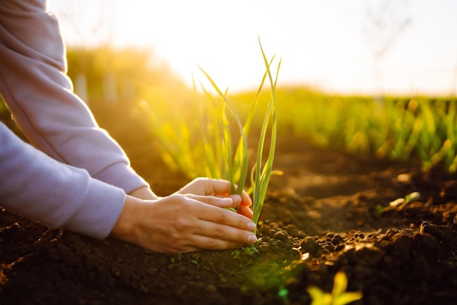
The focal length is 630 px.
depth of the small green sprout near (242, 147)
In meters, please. approx. 0.848 m
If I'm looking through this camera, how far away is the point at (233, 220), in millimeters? approx. 731 mm
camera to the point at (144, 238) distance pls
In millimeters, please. approx. 740 mm
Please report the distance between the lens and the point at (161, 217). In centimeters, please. approx. 71.6 cm
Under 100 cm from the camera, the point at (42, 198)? yes
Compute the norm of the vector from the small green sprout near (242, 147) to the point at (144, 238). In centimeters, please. approx. 19.4 cm
